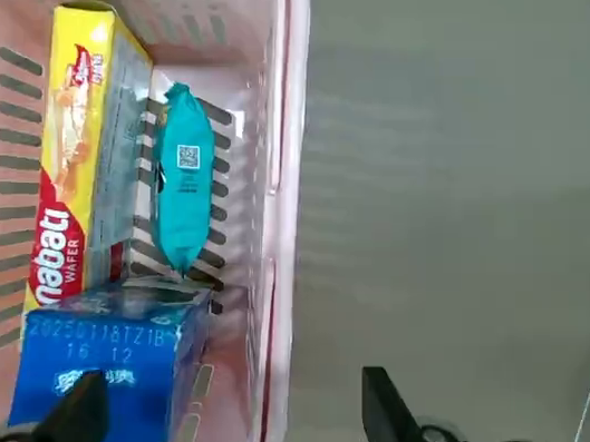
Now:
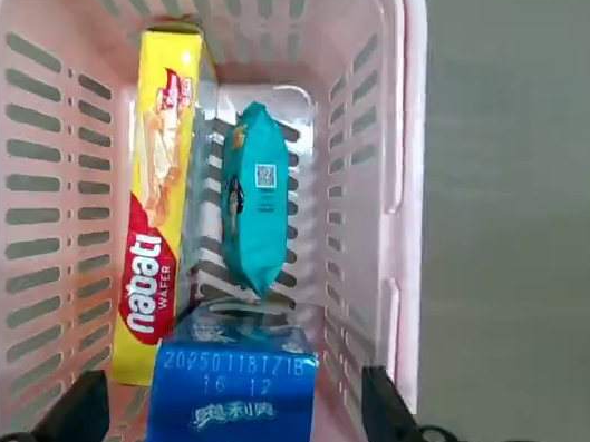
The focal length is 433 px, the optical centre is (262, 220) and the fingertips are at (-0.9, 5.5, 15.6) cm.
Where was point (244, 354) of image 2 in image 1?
[108, 324]
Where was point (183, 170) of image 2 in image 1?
[93, 147]
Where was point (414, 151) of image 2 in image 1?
[291, 132]
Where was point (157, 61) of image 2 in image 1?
[68, 37]
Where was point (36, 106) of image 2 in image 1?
out of view
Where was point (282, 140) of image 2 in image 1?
[207, 122]
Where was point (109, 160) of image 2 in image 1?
[39, 137]
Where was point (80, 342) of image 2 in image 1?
out of view
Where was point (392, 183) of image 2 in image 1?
[272, 163]
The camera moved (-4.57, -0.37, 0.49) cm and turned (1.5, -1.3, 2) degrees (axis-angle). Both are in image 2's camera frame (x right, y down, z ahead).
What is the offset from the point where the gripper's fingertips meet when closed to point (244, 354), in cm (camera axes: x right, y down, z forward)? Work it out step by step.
Match in image 1: (108, 324)
Lens distortion: small
Corrected for the turn = (108, 324) rotated by (-1.5, 1.3, -2) degrees = (122, 340)
Shift in x = 122 - 244 = -122 px
Pixels from centre = 122 - 262 = -140 px
Depth = (focal length × move right - pixels from centre × move ahead) / shift = (433 × (-4.57) - (-140) × 0.49) / (-122) = (-1978.81 - (-68.6)) / (-122) = -1910.21 / (-122) = 15.7 cm
Right of the camera = (x - centre x) × depth / focal length = (244 - 262) × 15.7 / 433 = -0.7 cm
Down from the camera = (y - centre y) × depth / focal length = (354 - 220) × 15.7 / 433 = 4.9 cm
From the fingertips = (right, down, depth) - fingertips = (-0.7, 4.9, 15.7) - (-0.9, 5.5, 15.6) = (0.2, -0.6, 0.1) cm
Between the fingers? yes
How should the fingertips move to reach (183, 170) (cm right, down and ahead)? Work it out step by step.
Match in image 1: (93, 147)
Lens distortion: small
Corrected for the turn = (93, 147) rotated by (-1.5, 1.3, -2) degrees = (103, 165)
Shift in x = 103 - 183 = -80 px
Pixels from centre = 103 - 262 = -159 px
Depth = (focal length × move right - pixels from centre × move ahead) / shift = (433 × (-4.57) - (-159) × 0.49) / (-80) = (-1978.81 - (-77.91)) / (-80) = -1900.9 / (-80) = 23.8 cm
Right of the camera = (x - centre x) × depth / focal length = (183 - 262) × 23.8 / 433 = -4.3 cm
Down from the camera = (y - centre y) × depth / focal length = (170 - 220) × 23.8 / 433 = -2.7 cm
From the fingertips = (right, down, depth) - fingertips = (-4.3, -2.7, 23.8) - (-0.9, 5.5, 15.6) = (-3.4, -8.2, 8.2) cm
Between the fingers? no
